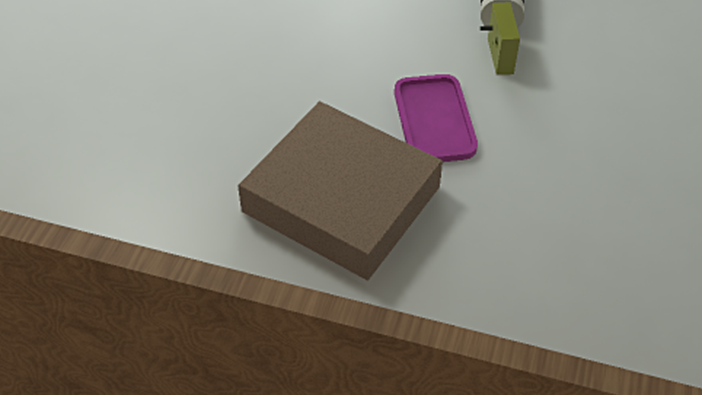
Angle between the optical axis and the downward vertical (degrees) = 38
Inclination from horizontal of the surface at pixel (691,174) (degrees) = 0
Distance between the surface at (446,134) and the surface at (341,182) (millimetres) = 163
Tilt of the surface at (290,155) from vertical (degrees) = 90
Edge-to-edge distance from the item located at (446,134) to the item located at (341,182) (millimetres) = 16
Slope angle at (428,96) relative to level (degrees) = 0
